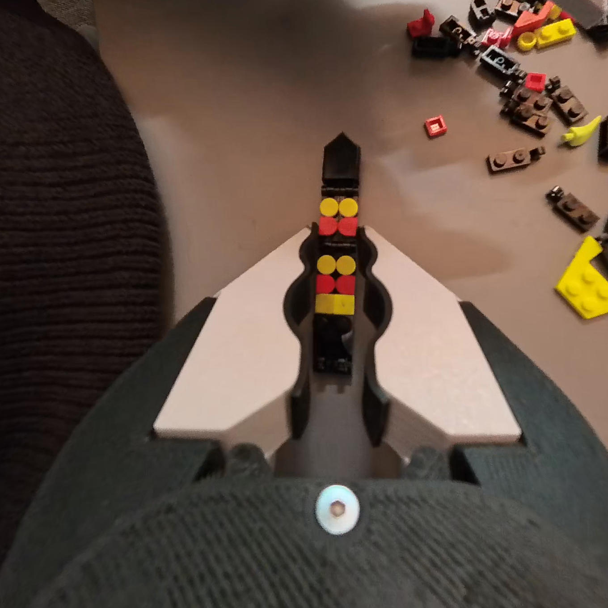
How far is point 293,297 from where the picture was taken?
3.91 inches

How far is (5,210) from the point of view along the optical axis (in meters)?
0.137

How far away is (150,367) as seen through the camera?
81 mm

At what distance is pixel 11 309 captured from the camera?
0.137 metres

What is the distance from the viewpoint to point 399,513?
0.172 feet

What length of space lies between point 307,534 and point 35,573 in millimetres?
36

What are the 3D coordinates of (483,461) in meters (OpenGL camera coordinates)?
(0.030, -0.025, -0.061)

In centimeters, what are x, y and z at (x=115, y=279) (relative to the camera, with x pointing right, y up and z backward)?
(-7.5, 1.2, -15.4)

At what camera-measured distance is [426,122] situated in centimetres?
14.9

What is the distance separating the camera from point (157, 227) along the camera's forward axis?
0.548 feet

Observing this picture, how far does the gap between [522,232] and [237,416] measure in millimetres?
136

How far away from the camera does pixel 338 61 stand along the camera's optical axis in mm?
163

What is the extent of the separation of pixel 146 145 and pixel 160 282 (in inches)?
2.82

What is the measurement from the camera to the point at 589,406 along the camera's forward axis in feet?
0.438

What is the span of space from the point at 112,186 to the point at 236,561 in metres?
0.154

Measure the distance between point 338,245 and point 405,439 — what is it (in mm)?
87

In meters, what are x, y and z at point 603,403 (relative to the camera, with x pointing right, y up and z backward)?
(0.115, -0.037, -0.133)

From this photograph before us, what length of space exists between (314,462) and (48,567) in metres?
0.112
